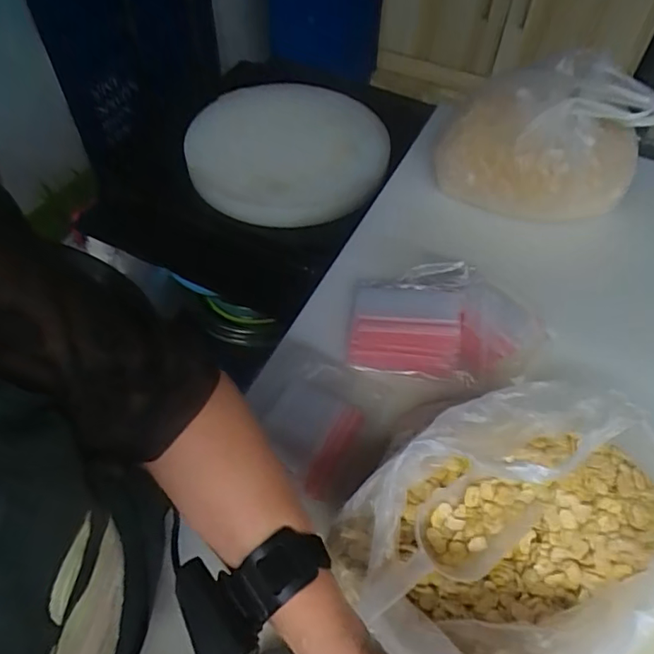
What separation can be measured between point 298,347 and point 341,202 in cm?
44.1

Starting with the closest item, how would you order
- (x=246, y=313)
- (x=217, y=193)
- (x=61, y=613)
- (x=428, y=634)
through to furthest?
1. (x=61, y=613)
2. (x=428, y=634)
3. (x=217, y=193)
4. (x=246, y=313)

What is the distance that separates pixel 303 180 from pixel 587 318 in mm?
599

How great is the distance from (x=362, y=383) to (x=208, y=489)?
0.364 m

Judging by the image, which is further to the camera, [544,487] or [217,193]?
[217,193]

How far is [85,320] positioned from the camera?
28.3cm

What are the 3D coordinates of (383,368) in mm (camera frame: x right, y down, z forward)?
(75, 54, 689)

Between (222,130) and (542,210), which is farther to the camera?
(222,130)

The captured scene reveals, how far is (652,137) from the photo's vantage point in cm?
149.3

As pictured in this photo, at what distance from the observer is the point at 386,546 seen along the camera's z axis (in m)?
0.468

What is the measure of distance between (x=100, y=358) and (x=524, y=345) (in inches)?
22.15

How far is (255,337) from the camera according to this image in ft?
4.589

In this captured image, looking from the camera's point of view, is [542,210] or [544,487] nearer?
[544,487]

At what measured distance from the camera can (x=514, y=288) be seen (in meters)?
0.892

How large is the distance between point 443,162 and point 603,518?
590 mm

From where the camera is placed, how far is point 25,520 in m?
0.241

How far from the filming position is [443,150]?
34.66 inches

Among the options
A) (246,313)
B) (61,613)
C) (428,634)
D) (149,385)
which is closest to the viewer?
(61,613)

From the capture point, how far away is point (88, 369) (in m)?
0.292

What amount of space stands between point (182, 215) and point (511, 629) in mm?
907

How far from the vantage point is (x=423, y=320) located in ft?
2.321

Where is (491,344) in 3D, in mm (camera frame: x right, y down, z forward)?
(219, 23, 697)

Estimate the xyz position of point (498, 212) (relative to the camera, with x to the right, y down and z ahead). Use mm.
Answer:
(283, -189, 866)
